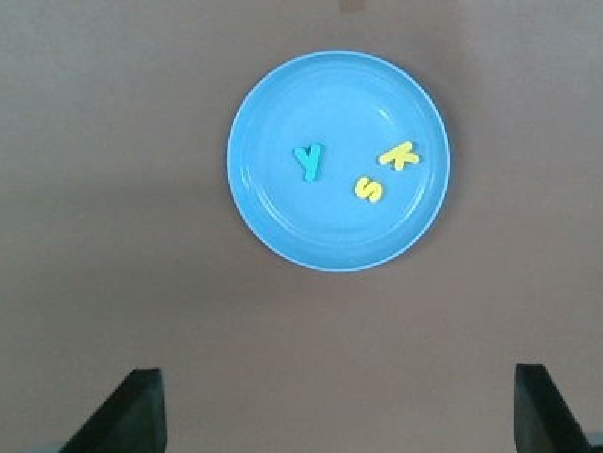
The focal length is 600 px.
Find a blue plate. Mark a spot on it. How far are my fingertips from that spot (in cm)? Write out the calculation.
Where the fingertips would meet: at (342, 377), depth: about 16.4 cm
Blue plate: at (338, 146), depth: about 54.0 cm
Forward = object depth - fingertip depth = 54.0 - 16.4 = 37.6 cm
Right of the fingertips: about -2.7 cm
Down from the fingertips: about -6.9 cm
Distance = sqrt(forward^2 + right^2 + down^2) = sqrt(37.6^2 + (-2.7)^2 + (-6.9)^2) = 38.3 cm
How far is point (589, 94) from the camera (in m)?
0.54
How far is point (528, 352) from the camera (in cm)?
56.9
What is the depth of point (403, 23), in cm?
53.1
